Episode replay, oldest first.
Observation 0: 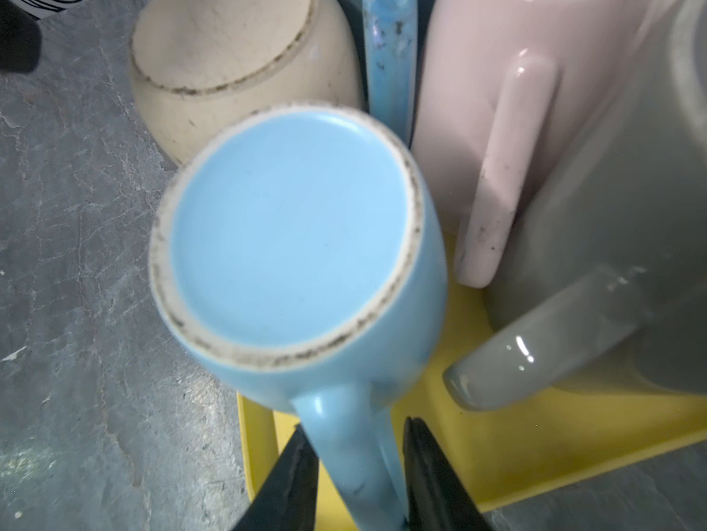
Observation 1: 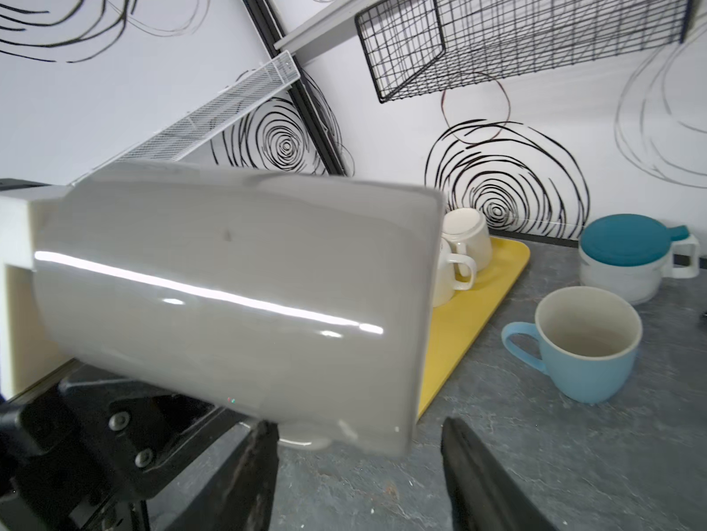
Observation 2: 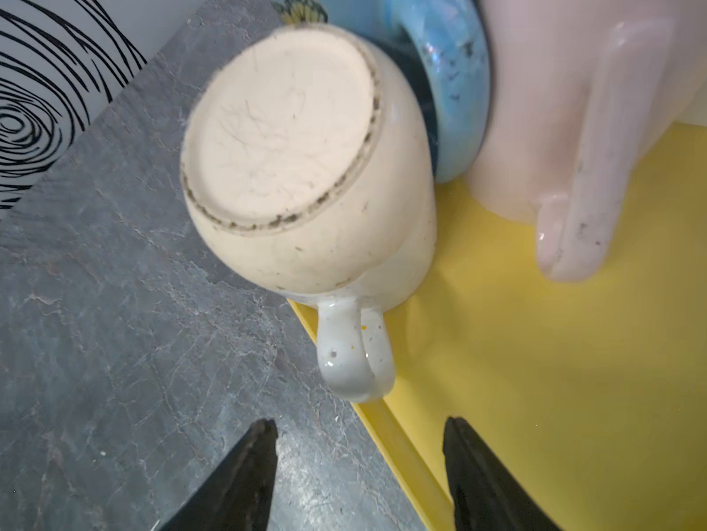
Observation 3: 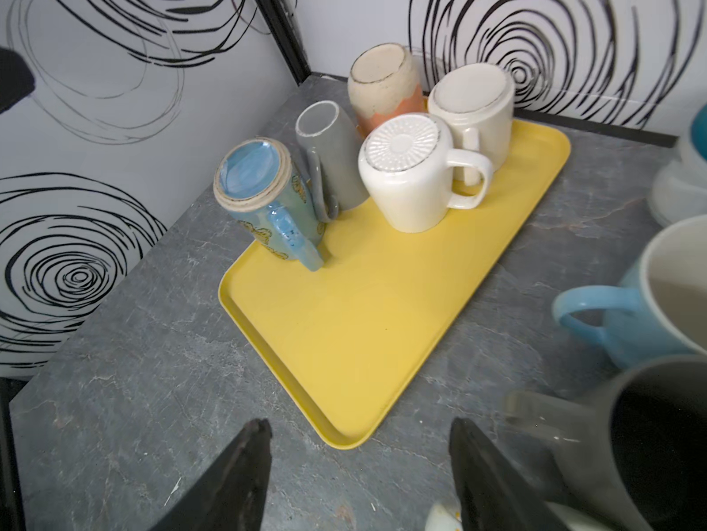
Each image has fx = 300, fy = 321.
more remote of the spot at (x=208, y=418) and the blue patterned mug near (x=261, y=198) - the spot at (x=208, y=418)
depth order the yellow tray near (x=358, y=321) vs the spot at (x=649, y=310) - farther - the yellow tray near (x=358, y=321)
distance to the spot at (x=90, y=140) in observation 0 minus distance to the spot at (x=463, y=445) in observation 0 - 11 centimetres
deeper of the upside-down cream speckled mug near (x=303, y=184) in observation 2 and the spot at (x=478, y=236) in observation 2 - the spot at (x=478, y=236) in observation 2
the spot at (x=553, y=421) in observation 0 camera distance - 13 centimetres
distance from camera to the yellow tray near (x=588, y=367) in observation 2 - 13 centimetres
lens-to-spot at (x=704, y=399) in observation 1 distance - 29 centimetres
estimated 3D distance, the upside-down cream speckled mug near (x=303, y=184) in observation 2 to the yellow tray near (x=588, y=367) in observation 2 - 14 centimetres
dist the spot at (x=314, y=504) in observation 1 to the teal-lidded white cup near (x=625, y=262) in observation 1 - 46 centimetres
